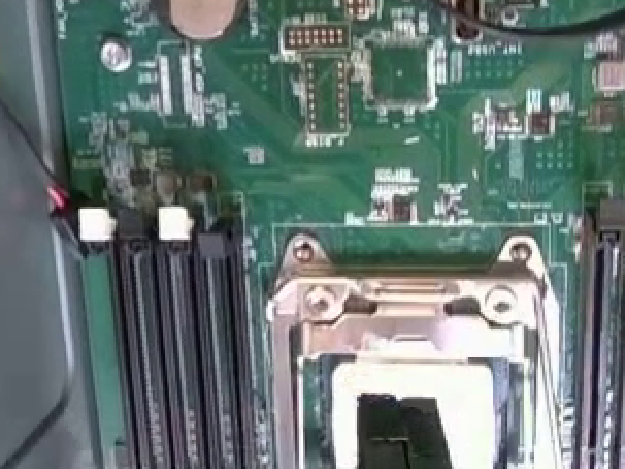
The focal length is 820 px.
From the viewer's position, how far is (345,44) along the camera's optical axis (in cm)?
19.9

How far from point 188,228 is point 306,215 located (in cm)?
3.1

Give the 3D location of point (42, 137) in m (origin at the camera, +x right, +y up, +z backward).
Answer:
(-0.069, 0.025, -0.207)

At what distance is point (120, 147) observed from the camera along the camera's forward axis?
215 millimetres

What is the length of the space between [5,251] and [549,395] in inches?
5.56

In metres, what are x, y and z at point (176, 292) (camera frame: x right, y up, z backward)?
(-0.037, -0.015, -0.221)

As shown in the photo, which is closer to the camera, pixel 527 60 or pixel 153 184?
pixel 527 60

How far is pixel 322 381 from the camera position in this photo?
219 mm

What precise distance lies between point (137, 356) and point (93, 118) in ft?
0.21

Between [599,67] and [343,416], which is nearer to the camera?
[599,67]

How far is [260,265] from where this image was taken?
0.716 feet

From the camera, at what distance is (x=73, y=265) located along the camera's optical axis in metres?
0.22

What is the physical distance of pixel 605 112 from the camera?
0.633 feet

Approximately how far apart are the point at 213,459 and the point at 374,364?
57 millimetres

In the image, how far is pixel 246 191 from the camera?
0.700 ft

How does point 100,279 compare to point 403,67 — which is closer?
point 403,67

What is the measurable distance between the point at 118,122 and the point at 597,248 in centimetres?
12.7

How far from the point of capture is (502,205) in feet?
0.67

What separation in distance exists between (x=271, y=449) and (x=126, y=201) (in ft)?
0.26

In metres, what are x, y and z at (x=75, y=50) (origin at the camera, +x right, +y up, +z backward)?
(-0.061, 0.048, -0.209)

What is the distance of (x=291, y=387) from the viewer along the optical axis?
223 mm
